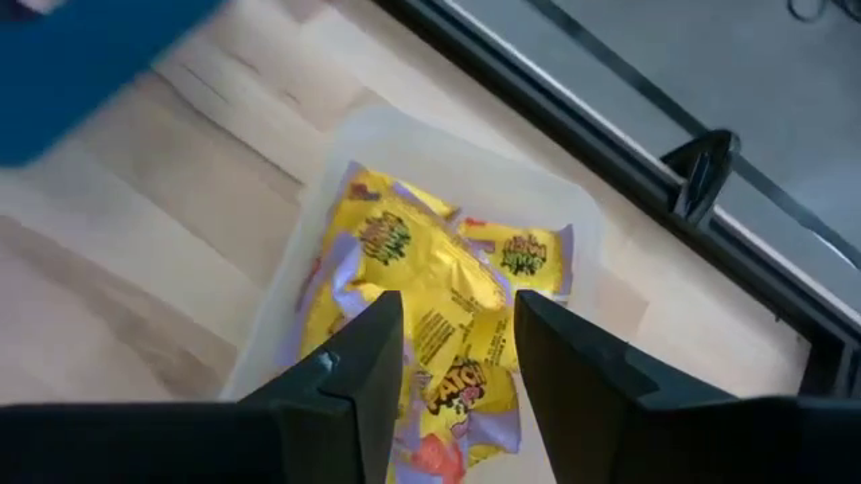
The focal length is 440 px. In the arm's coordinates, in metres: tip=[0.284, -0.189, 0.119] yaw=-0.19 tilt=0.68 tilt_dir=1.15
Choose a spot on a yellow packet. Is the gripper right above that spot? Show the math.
Yellow packet: pixel (530, 253)
Where the gripper would land: (416, 339)
Offset right in the image ≈ 0.059 m
Offset up in the image ≈ 0.045 m
Image right, in the arm's axes = (cos(yaw), sin(yaw)) = (cos(-0.19), sin(-0.19)) = (0.982, -0.189)
Image up, in the arm's axes = (-sin(yaw), cos(yaw)) = (0.189, 0.982)
Move = offset right · image right + offset up · image up = 0.059 · (0.982, -0.189) + 0.045 · (0.189, 0.982) = (0.066, 0.033) m
Target = tip + move = (0.284, -0.189) + (0.066, 0.033) = (0.350, -0.156) m
Distance to move = √(0.066² + 0.033²) = 0.074 m
Lined up (within 0.02 m)? 0.074 ≥ 0.02, so no
